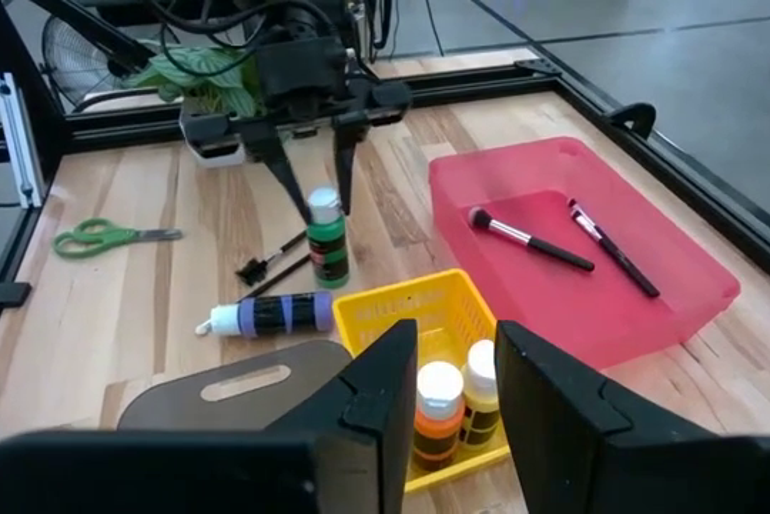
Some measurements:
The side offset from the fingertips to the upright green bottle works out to 9 centimeters to the left.
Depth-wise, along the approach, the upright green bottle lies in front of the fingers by 28 centimeters.
